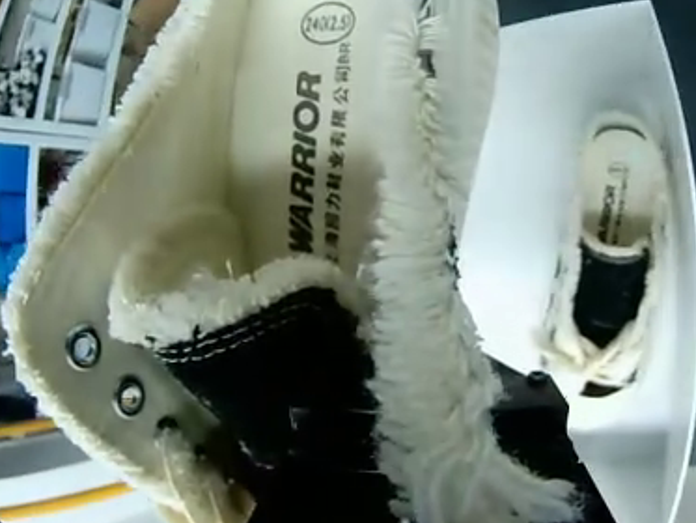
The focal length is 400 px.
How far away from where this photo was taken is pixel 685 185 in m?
0.232

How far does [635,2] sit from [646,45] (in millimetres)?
48

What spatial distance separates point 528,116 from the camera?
31.2 centimetres

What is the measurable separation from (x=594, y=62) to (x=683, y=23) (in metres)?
0.102

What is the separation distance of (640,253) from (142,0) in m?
1.875

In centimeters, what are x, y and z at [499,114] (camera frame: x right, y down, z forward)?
(14.0, -13.6, 33.1)

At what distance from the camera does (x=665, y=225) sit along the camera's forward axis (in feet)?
0.697

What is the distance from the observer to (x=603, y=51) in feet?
0.842

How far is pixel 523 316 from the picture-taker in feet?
1.114

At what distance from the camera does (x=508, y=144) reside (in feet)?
1.083

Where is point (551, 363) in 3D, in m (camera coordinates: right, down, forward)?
(0.148, 0.082, 0.263)

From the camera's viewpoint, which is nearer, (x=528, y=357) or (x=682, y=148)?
(x=682, y=148)

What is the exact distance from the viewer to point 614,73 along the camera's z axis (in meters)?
0.254

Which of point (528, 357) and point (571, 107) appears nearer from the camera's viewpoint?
point (571, 107)

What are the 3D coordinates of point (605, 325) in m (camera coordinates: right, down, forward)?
(0.183, 0.054, 0.242)

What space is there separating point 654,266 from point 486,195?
179 millimetres

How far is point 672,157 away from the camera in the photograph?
235 millimetres

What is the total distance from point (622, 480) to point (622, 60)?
15.91 inches

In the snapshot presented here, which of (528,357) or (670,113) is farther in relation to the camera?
(528,357)

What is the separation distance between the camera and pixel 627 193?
243mm
